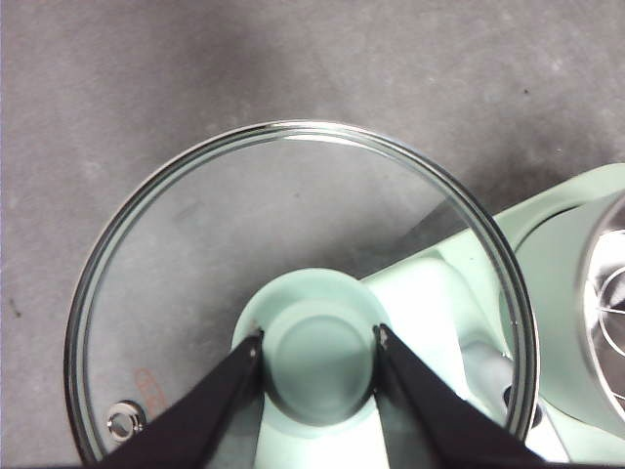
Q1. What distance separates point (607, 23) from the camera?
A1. Close to 40.9 cm.

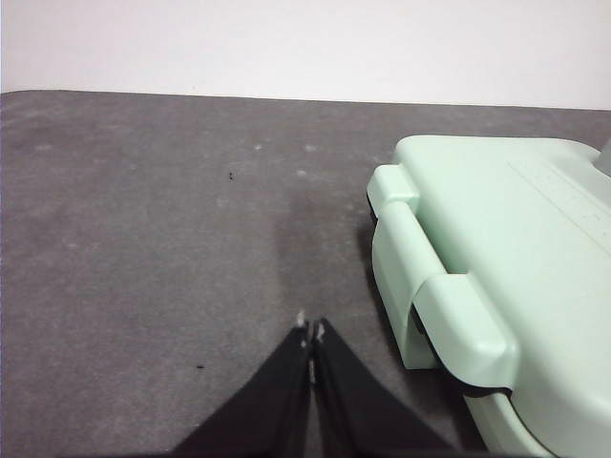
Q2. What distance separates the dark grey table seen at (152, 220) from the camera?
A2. Close to 36.9 cm.

